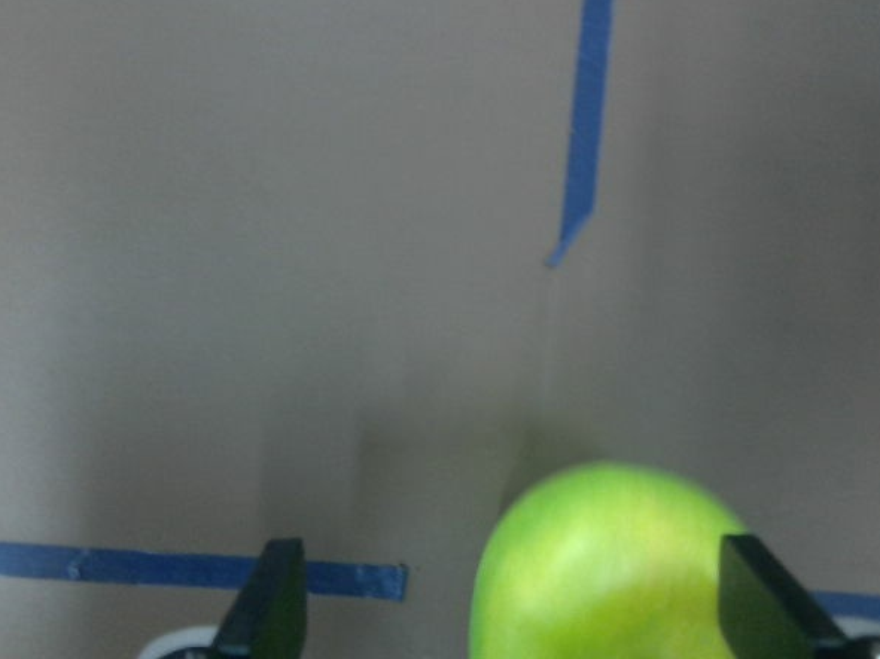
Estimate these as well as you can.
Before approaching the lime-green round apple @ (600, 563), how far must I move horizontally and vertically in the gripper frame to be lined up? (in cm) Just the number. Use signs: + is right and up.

3.0, -2.2

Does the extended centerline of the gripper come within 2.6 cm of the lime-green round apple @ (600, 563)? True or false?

False.

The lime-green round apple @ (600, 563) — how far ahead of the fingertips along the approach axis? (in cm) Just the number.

3.8

